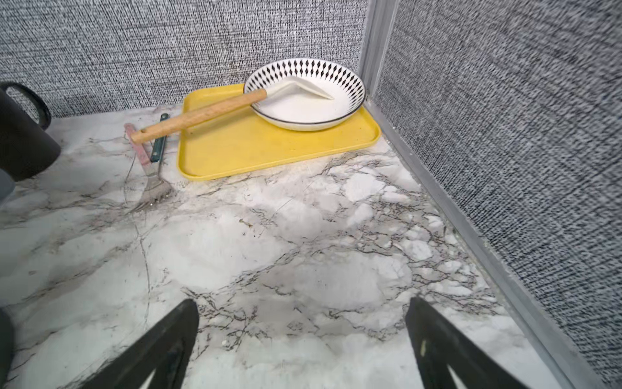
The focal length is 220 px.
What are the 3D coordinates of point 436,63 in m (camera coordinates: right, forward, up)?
(0.207, 0.337, 0.181)

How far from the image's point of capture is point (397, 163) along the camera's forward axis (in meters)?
0.32

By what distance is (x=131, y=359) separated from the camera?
64mm

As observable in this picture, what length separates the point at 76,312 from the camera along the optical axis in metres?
0.20

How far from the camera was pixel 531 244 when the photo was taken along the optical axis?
0.25m

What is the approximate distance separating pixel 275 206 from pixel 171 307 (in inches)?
5.56

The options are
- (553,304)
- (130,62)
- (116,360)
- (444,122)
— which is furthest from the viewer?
(130,62)

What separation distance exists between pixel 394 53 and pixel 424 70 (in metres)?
0.07

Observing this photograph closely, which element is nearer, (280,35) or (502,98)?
(502,98)

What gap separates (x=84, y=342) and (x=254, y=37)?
43.8cm

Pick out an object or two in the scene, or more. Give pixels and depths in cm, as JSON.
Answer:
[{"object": "green-handled utensil", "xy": [158, 148], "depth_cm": 32.6}, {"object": "pink-handled utensil", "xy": [140, 152], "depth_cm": 32.0}]

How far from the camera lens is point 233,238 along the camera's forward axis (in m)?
0.25

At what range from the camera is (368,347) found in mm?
187

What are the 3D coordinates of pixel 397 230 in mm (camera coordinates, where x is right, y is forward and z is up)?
(111, 255, -45)

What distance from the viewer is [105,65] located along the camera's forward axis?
1.174 feet

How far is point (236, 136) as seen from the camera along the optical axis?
0.34 metres

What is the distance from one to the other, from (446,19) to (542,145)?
0.672 ft

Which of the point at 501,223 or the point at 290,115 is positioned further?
the point at 290,115
